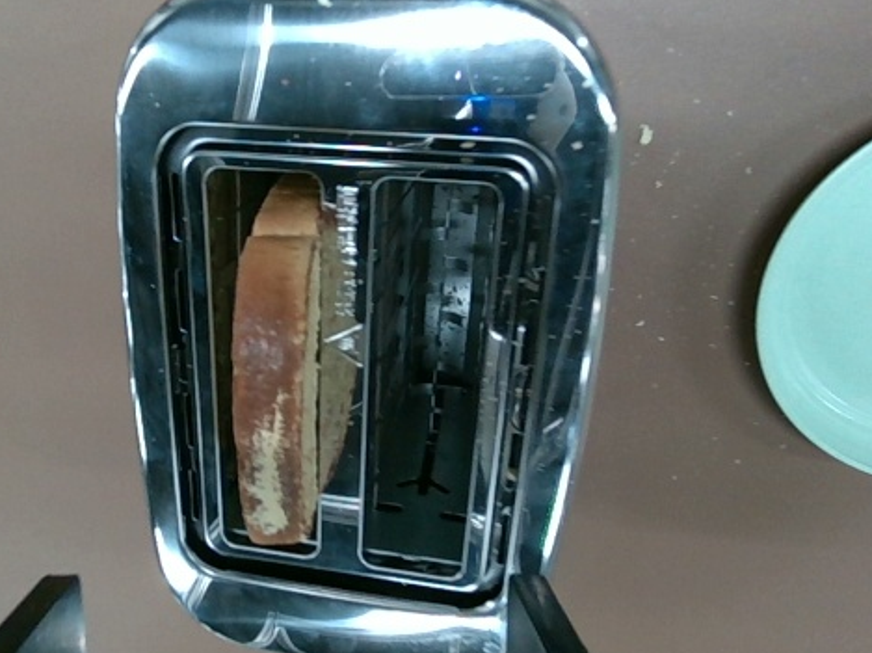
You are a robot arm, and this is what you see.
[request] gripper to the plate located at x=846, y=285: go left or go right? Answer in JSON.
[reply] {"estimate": "right"}
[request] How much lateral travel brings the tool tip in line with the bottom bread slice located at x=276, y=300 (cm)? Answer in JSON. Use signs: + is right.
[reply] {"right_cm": -0.7}
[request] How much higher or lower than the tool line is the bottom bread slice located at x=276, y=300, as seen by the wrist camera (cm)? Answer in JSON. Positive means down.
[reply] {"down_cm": -6.4}
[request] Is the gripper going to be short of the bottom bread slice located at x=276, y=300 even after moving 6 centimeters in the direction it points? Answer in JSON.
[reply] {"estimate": false}
